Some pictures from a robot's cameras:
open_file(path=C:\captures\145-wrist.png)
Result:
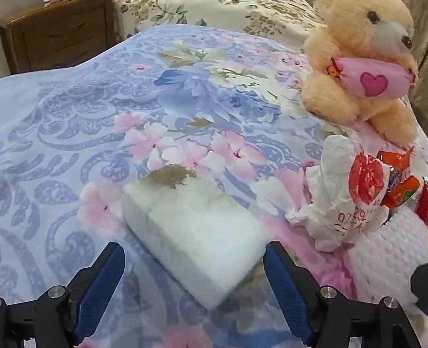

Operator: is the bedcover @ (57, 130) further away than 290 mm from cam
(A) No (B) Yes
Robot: (A) No
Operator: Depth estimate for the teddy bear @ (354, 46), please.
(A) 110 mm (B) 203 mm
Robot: (B) 203 mm
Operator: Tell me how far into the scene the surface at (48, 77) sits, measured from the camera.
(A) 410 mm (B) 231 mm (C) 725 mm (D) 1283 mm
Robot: (B) 231 mm
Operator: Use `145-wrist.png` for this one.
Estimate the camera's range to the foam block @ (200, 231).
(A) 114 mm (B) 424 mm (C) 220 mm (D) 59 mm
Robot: (A) 114 mm
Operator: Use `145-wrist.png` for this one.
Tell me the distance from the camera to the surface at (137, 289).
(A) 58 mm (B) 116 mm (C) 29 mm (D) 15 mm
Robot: (B) 116 mm
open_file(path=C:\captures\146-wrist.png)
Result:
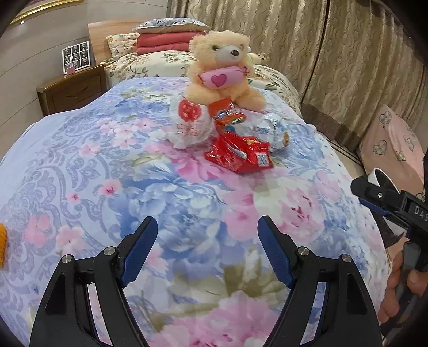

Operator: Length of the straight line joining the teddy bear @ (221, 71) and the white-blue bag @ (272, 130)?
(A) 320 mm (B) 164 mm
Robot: (B) 164 mm
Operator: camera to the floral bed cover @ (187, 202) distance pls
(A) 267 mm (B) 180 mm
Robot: (B) 180 mm
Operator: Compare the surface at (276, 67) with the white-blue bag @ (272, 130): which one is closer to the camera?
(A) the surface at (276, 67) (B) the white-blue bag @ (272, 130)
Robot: (B) the white-blue bag @ (272, 130)
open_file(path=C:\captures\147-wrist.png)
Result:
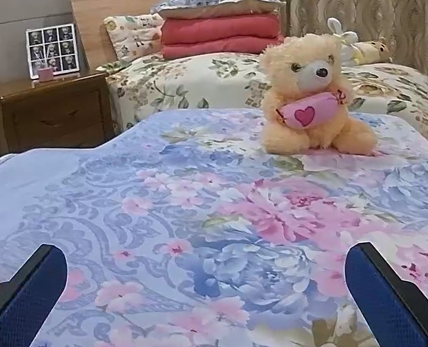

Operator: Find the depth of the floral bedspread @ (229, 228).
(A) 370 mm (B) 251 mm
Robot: (A) 370 mm
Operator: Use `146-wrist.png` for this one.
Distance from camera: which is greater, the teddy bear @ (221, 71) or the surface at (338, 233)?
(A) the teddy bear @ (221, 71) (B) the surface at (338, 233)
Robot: (A) the teddy bear @ (221, 71)
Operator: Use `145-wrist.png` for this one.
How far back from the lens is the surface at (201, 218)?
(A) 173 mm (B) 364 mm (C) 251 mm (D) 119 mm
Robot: (D) 119 mm
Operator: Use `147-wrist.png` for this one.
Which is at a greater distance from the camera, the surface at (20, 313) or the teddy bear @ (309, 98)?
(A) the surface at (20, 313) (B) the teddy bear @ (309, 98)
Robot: (B) the teddy bear @ (309, 98)
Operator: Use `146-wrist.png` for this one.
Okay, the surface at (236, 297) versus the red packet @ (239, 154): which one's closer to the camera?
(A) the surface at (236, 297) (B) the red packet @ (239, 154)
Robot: (A) the surface at (236, 297)
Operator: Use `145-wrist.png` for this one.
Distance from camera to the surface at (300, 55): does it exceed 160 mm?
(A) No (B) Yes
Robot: (B) Yes
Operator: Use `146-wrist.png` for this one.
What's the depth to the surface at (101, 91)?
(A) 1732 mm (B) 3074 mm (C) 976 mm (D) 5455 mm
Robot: (C) 976 mm
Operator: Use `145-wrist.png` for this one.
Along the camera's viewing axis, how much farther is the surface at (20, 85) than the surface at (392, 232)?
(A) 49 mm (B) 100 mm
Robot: (B) 100 mm
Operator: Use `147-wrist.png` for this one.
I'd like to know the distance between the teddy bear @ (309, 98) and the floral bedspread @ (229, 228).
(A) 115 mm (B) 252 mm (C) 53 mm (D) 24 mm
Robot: (B) 252 mm
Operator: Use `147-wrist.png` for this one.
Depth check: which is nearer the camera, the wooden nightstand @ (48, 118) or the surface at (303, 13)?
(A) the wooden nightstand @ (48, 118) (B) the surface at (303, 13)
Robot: (A) the wooden nightstand @ (48, 118)
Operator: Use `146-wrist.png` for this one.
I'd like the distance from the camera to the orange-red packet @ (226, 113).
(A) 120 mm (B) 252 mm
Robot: (B) 252 mm
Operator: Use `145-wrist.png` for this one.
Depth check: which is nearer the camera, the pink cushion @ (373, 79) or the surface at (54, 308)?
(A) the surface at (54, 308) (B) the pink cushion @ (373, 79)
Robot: (A) the surface at (54, 308)
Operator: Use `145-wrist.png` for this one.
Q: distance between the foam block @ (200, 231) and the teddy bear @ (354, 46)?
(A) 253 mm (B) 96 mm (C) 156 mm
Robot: (A) 253 mm
